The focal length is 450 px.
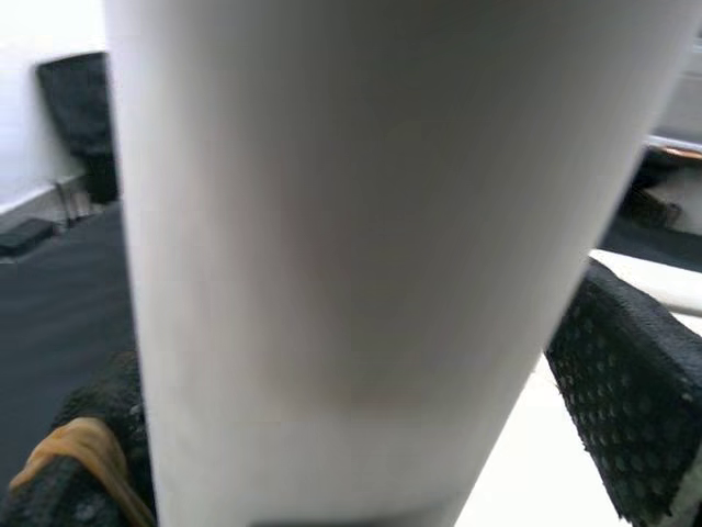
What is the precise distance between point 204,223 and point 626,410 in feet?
0.198

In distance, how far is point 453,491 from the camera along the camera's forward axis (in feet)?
0.221

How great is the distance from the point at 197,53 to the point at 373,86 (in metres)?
0.019

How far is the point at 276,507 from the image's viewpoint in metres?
0.059

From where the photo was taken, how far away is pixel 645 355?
5.7 centimetres

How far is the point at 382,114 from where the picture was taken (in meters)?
0.044

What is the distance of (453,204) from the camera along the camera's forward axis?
0.045 m

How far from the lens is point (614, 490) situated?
69 millimetres

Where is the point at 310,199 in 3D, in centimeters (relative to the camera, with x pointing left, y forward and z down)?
(0.4, 4.8, -0.7)

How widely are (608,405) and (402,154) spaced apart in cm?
5.2

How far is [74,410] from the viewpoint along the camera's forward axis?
0.065 meters

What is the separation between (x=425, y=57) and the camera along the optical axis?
43mm

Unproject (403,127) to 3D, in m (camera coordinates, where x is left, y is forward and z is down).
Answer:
(-0.005, 0.045, -0.013)

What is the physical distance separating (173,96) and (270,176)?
1.3 cm

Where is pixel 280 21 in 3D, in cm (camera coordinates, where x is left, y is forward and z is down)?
(0.7, 4.3, -2.3)

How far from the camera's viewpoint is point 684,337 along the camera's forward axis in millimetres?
62
